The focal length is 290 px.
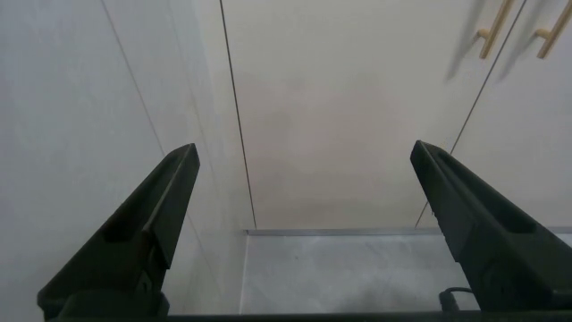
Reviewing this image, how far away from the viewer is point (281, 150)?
0.536 m

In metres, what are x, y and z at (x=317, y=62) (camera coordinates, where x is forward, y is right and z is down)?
(0.413, 0.046, -0.145)

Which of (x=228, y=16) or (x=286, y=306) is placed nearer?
(x=228, y=16)

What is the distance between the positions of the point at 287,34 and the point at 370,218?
47.8 cm

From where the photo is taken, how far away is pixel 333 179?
0.590 metres

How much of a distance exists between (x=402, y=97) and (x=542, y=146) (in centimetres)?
29.4

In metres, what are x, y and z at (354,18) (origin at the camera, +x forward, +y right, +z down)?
(0.370, 0.088, -0.186)

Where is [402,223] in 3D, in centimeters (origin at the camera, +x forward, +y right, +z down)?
(71.3, 28.9, 14.6)

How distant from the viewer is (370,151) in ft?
1.763

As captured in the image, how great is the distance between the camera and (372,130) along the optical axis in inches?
19.74

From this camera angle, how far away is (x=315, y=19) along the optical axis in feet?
1.220

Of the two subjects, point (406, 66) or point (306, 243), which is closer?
point (406, 66)

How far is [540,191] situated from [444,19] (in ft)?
1.552

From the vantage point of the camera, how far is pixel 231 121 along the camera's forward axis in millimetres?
491

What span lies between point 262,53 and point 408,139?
0.968 feet

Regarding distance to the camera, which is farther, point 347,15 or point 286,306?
point 286,306

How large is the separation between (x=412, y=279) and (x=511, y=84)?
1.661 feet

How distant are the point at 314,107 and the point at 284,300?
474 mm

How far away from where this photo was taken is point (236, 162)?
558 mm

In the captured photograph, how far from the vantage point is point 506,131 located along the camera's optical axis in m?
0.488

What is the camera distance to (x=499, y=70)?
0.414 meters
